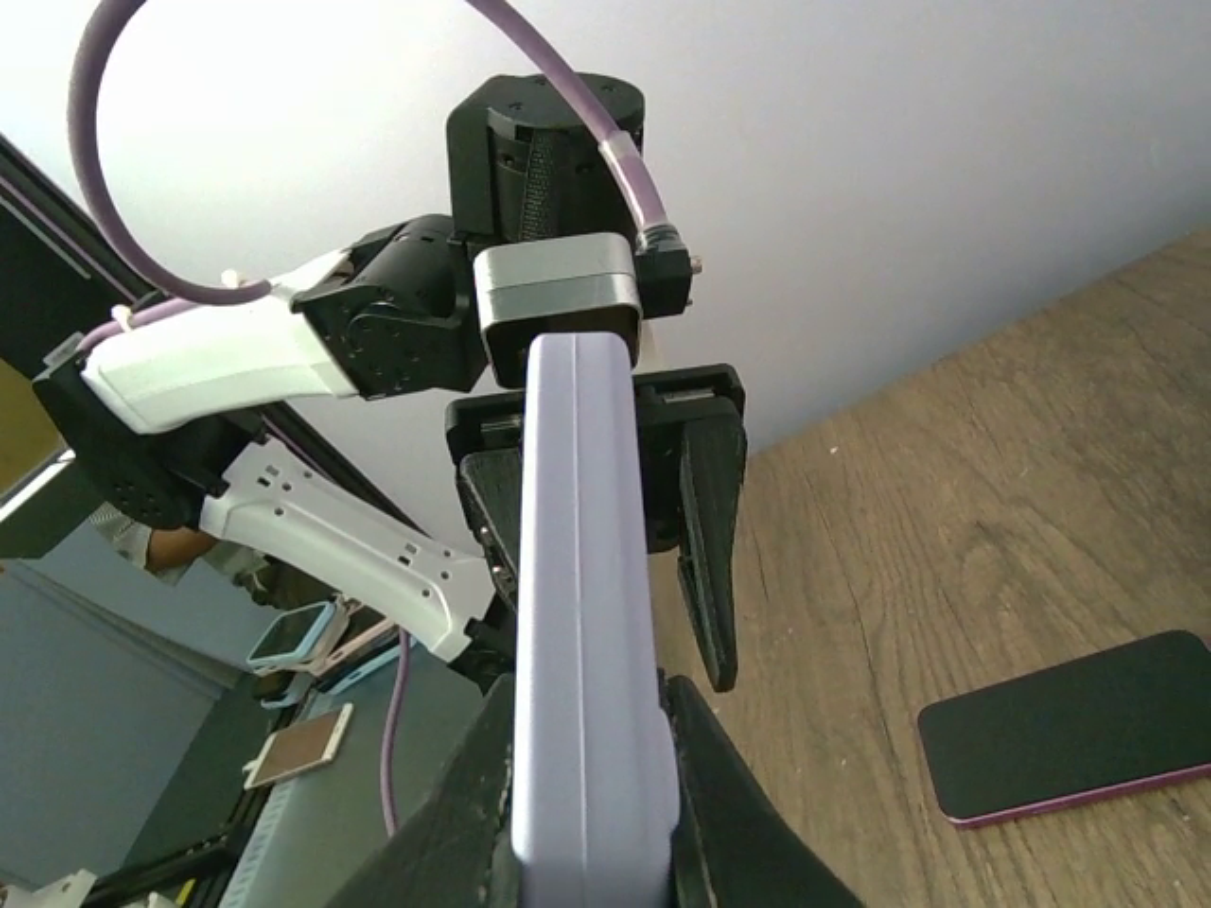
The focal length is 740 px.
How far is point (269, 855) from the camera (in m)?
0.740
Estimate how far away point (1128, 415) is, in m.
0.493
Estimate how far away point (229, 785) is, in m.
2.664
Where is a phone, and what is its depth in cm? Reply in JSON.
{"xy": [1107, 723], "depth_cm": 36.2}
